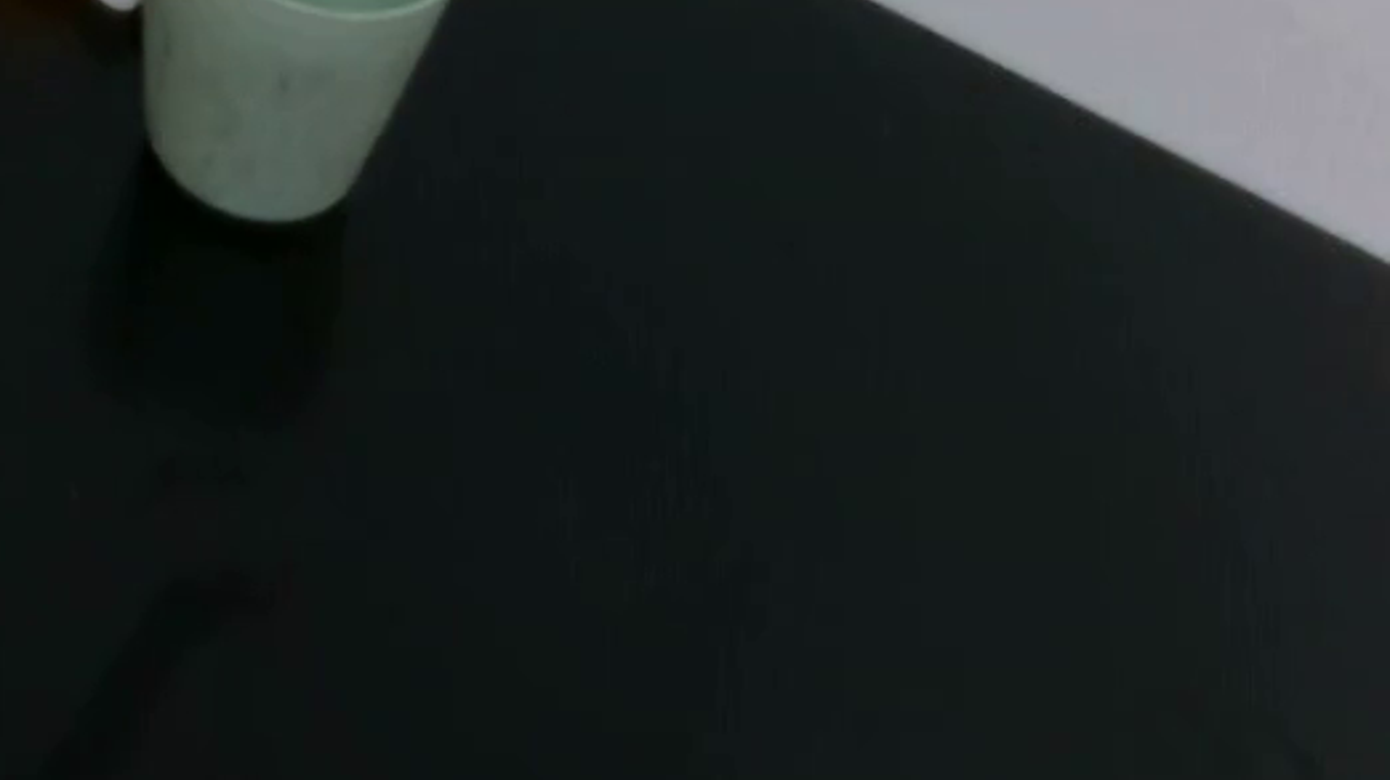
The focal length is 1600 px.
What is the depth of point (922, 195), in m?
0.56
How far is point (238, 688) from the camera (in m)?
0.38
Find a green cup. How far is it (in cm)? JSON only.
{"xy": [286, 30], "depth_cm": 38.3}
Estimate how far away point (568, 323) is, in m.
0.48
